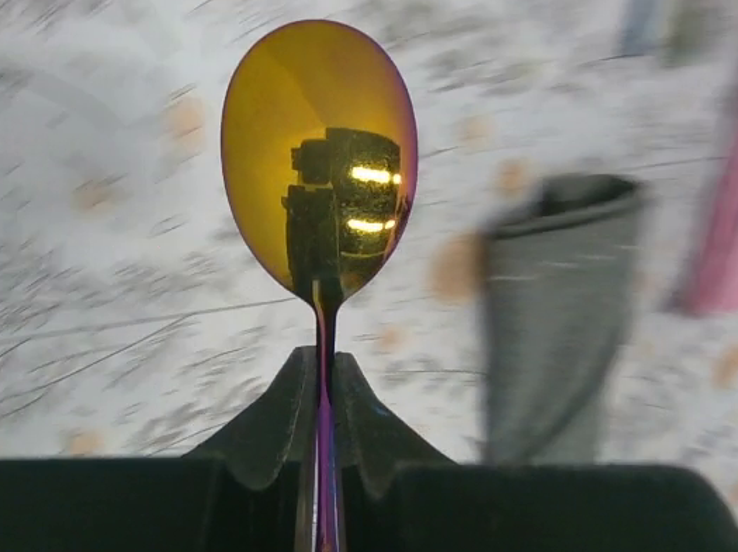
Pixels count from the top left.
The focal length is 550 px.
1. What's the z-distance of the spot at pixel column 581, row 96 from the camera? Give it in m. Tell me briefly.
About 0.331m.
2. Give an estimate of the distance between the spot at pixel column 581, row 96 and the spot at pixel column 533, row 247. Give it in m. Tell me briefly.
They're about 0.104m apart.
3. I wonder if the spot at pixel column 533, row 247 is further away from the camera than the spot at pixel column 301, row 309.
Yep
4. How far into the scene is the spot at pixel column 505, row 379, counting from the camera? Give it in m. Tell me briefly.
That's 0.329m.
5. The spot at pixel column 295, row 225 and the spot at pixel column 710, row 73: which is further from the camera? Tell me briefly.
The spot at pixel column 710, row 73 sits farther back.
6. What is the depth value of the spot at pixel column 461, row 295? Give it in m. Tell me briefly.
I'd estimate 0.317m.
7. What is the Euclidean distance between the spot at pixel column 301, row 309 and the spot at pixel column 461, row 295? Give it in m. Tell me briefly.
The distance is about 0.104m.
